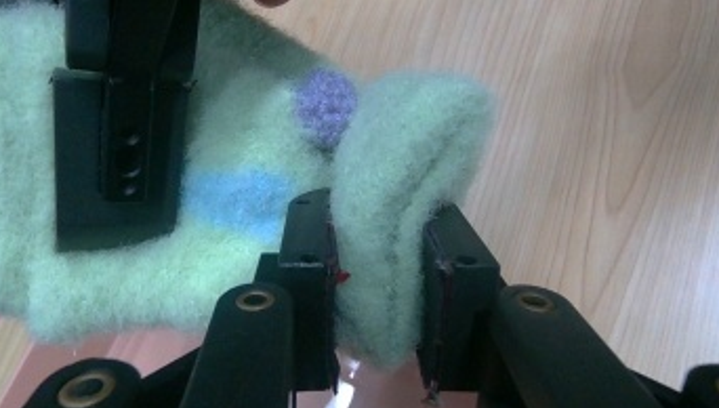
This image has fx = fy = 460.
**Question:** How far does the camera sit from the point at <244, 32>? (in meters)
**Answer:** approx. 0.117 m

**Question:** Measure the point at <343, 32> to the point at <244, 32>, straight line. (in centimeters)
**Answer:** approx. 23.2 cm

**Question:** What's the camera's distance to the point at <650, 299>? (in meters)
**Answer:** approx. 0.198 m

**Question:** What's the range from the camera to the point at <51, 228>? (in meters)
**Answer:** approx. 0.107 m

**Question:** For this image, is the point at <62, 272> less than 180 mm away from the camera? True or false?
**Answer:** true

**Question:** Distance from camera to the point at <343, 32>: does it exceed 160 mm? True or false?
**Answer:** true

